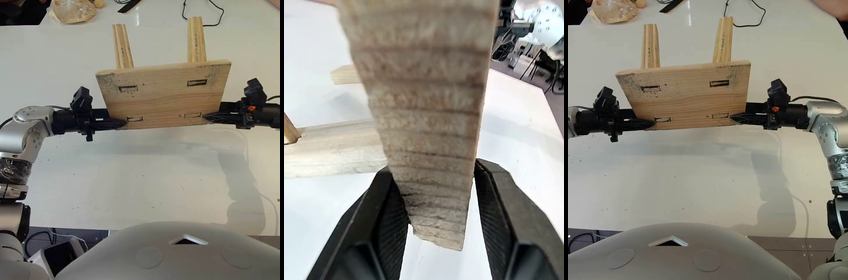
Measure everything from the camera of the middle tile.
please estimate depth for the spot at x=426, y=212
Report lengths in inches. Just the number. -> 3.1
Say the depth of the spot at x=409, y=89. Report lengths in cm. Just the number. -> 5.3
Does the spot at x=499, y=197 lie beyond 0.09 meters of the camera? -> no
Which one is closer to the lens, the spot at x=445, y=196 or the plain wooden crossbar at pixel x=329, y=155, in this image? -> spot at x=445, y=196
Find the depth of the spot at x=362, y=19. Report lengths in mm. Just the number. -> 44
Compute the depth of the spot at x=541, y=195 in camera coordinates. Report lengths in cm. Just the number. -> 24.6
